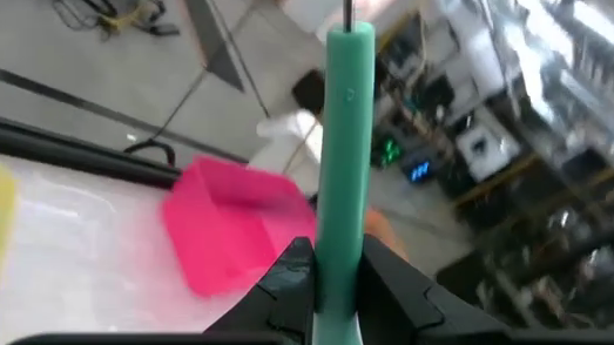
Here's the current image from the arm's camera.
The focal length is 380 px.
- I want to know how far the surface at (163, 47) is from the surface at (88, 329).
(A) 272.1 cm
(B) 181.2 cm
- (A) 272.1 cm
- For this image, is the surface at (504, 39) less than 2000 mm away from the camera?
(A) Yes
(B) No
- (B) No
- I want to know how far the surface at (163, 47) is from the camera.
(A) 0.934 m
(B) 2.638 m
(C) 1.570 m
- (B) 2.638 m
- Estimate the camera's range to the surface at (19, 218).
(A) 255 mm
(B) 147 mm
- (A) 255 mm
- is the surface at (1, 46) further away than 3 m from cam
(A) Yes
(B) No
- (B) No
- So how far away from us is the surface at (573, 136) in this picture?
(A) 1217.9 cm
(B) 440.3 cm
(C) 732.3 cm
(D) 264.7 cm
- (B) 440.3 cm
